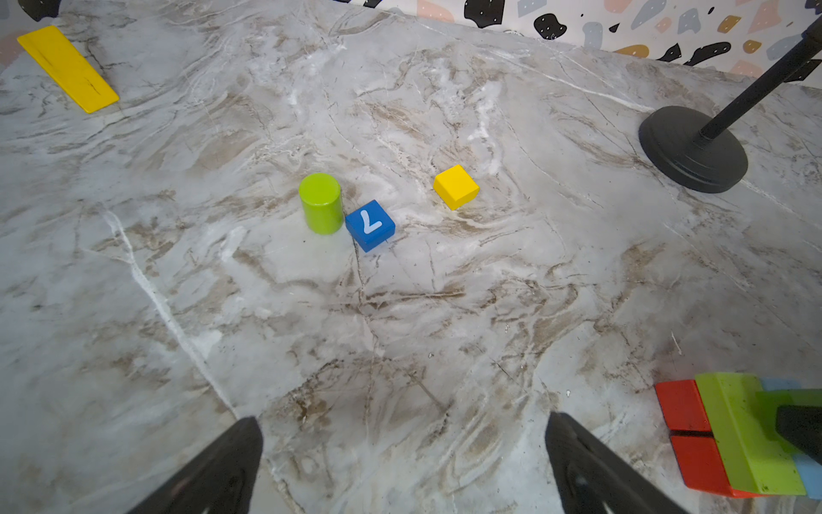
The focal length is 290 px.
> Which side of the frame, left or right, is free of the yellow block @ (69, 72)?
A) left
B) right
B
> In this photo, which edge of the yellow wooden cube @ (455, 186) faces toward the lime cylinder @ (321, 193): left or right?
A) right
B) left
B
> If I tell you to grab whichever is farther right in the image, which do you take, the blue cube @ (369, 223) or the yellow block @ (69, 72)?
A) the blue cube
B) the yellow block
A
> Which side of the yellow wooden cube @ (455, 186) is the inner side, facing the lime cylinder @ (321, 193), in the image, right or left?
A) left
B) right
A
